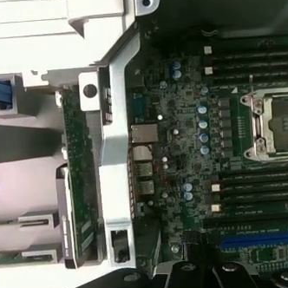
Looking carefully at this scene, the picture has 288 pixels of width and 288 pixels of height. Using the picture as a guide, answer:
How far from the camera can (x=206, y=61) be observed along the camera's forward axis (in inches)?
13.03

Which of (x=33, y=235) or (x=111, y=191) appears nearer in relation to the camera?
(x=111, y=191)

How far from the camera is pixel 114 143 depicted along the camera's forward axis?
218 millimetres

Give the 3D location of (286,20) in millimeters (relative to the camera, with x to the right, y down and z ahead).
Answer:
(129, -113, 295)

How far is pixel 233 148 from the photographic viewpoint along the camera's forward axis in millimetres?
344

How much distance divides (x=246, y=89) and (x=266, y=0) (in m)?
0.113

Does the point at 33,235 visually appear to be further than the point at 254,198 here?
Yes

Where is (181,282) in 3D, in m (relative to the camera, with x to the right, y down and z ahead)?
(0.011, 0.039, 0.097)

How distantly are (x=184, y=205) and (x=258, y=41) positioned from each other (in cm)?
18.5

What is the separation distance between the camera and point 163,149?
0.353 metres

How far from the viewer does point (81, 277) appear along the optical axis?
38.2 centimetres

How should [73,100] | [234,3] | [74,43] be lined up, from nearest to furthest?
[234,3] < [73,100] < [74,43]

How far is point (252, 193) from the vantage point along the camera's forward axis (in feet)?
1.123

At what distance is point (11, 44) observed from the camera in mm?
388

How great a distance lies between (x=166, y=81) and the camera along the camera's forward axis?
0.351 metres

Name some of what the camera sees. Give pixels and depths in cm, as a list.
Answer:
- green motherboard (195, 141): 34.8 cm

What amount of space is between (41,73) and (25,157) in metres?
0.094

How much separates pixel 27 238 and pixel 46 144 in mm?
105
